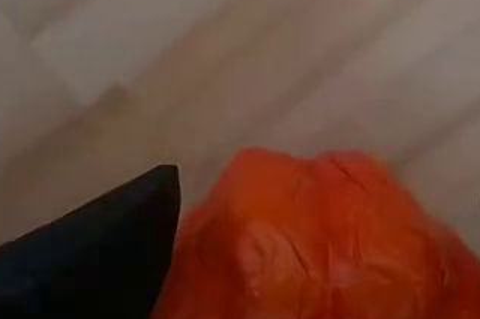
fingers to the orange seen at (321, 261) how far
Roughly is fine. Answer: 1 inch.
